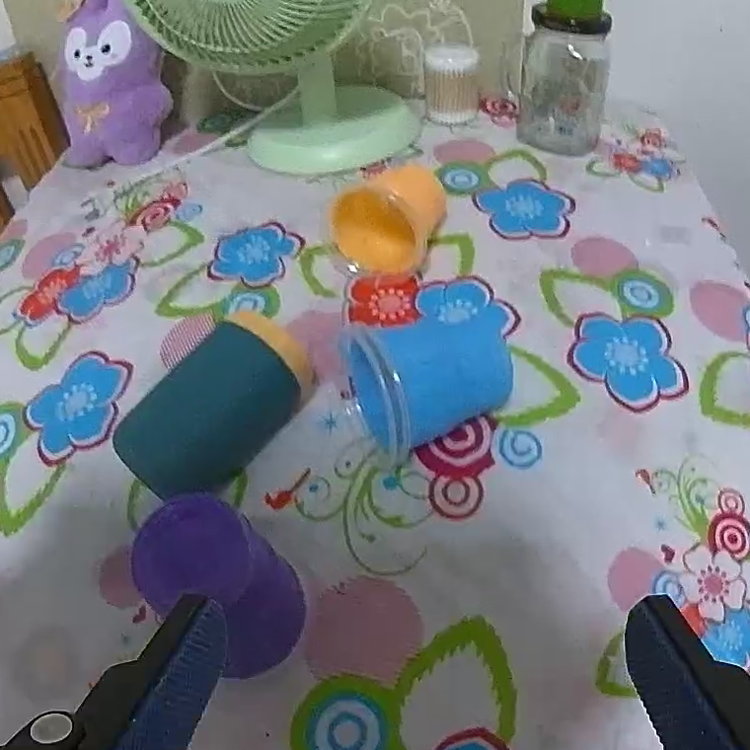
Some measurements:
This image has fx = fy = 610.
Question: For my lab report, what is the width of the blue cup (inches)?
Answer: 2.3 inches

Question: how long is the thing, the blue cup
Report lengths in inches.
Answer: 3.8 inches

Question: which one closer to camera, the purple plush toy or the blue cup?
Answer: the blue cup

